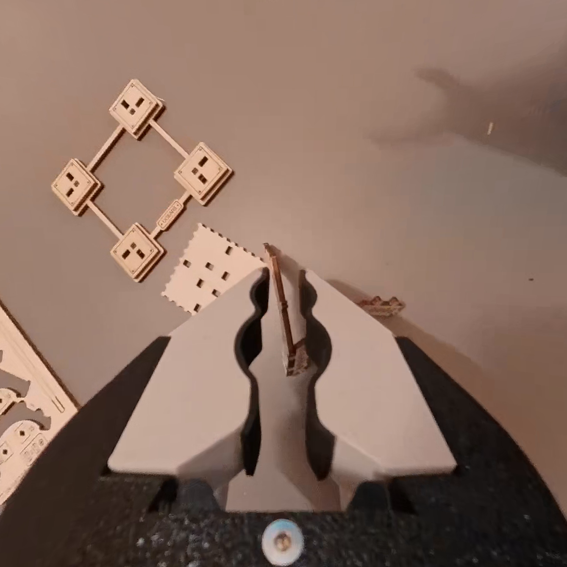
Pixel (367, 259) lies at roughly 17.2 cm from the camera.
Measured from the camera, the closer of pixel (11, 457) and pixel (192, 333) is pixel (192, 333).
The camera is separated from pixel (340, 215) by 17.7 cm.
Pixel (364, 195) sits 17.5 cm from the camera.
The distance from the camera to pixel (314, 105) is 18.5 cm.
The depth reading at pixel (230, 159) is 19.3 cm.
